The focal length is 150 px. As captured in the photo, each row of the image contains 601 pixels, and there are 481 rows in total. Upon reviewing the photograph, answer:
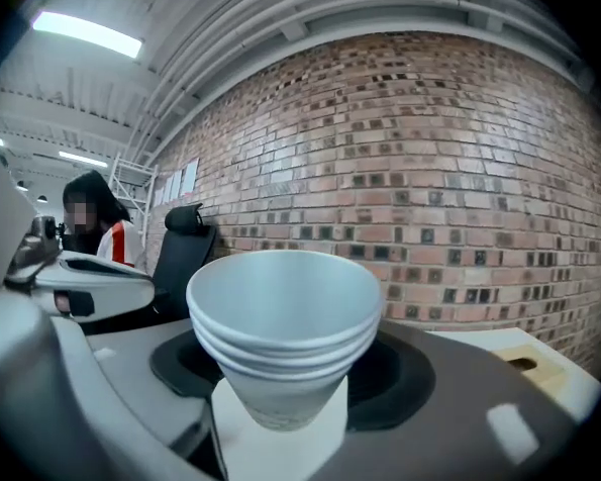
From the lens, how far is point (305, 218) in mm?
546

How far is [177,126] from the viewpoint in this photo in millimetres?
1378

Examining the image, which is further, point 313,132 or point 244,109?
point 244,109

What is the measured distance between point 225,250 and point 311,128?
68.3cm

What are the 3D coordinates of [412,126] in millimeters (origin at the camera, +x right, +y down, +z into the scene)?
(394, -389, 392)

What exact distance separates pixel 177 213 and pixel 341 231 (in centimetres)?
84.4

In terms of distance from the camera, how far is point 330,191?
0.51m

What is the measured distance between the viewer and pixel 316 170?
0.54m

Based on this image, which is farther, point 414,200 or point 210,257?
point 210,257

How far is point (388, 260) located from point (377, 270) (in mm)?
45

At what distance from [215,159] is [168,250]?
2.081 feet

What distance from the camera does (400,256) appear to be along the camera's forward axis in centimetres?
41.0

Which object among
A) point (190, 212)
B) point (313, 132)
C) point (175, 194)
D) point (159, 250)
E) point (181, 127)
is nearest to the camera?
point (313, 132)

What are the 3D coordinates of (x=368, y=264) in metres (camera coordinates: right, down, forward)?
(0.207, 0.072, 0.449)

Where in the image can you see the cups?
[283, 325]

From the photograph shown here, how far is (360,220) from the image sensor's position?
0.47 m

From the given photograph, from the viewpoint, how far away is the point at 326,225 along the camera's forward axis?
1.673ft

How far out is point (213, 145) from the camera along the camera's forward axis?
85.6 cm
